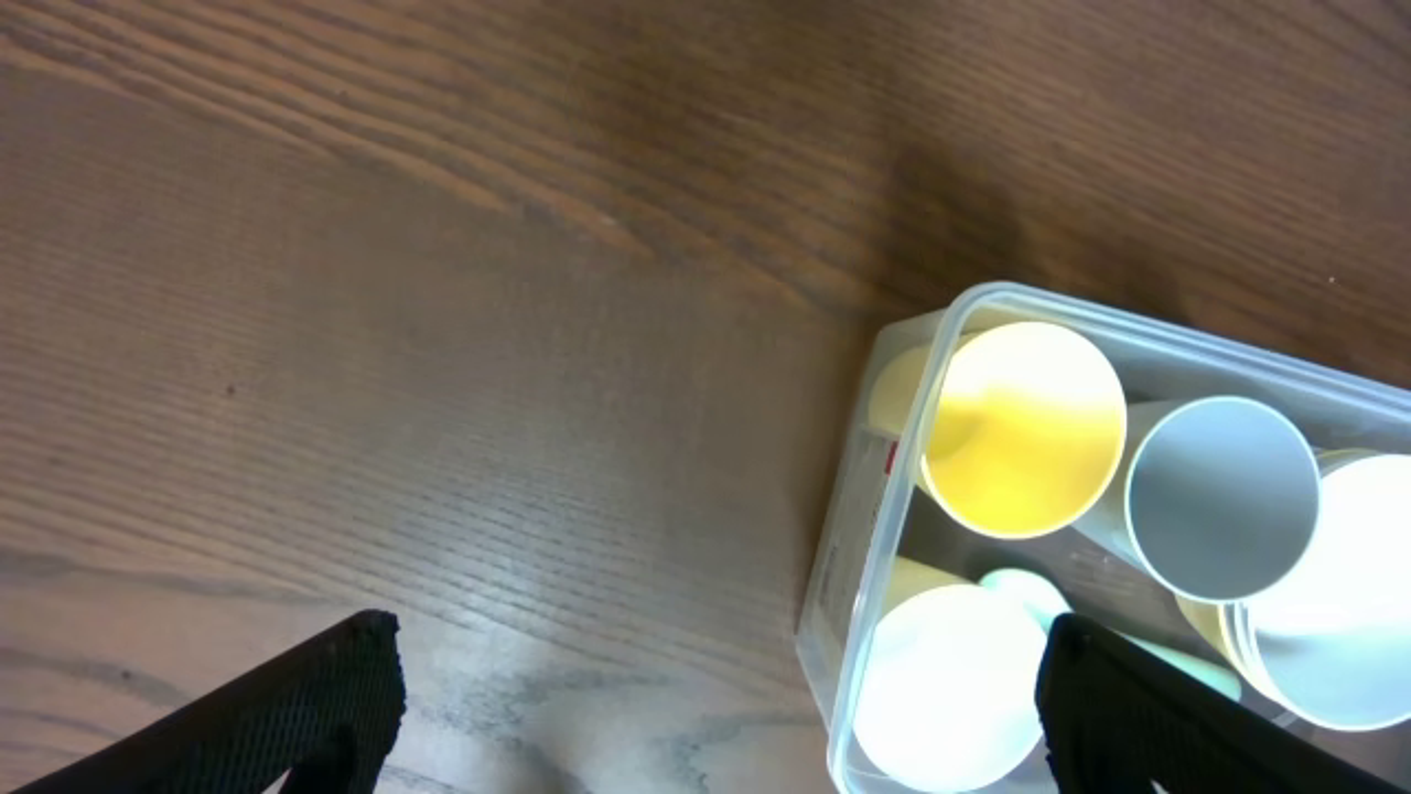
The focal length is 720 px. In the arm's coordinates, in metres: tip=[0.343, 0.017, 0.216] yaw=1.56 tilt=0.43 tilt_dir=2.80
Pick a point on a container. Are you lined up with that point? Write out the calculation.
Container: at (1178, 365)
Going straight down, the gripper lands at: (633, 448)
Offset right in the image: about 0.194 m
Offset up in the image: about 0.040 m
Image right, in the arm's axes = (cos(yaw), sin(yaw)) = (cos(1.56), sin(1.56)) = (0.011, 1.000)
Image up, in the arm's axes = (-sin(yaw), cos(yaw)) = (-1.000, 0.011)
Move = offset right * image right + offset up * image up = 0.194 * (0.011, 1.000) + 0.040 * (-1.000, 0.011) = (-0.038, 0.194) m
Target = tip + move = (0.343, 0.017) + (-0.038, 0.194) = (0.305, 0.211) m
Length of the move = sqrt((-0.038)^2 + 0.194^2) = 0.198 m
Lined up (within 0.02 m)? 0.198 >= 0.02, so no
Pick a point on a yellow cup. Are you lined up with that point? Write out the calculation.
Yellow cup: at (1026, 433)
Going straight down, the gripper lands at: (633, 448)
Offset right in the image: about 0.157 m
Offset up in the image: about 0.012 m
Image right, in the arm's axes = (cos(yaw), sin(yaw)) = (cos(1.56), sin(1.56)) = (0.011, 1.000)
Image up, in the arm's axes = (-sin(yaw), cos(yaw)) = (-1.000, 0.011)
Move = offset right * image right + offset up * image up = 0.157 * (0.011, 1.000) + 0.012 * (-1.000, 0.011) = (-0.010, 0.157) m
Target = tip + move = (0.343, 0.017) + (-0.010, 0.157) = (0.333, 0.174) m
Length of the move = sqrt((-0.010)^2 + 0.157^2) = 0.157 m
Lined up (within 0.02 m)? 0.157 >= 0.02, so no
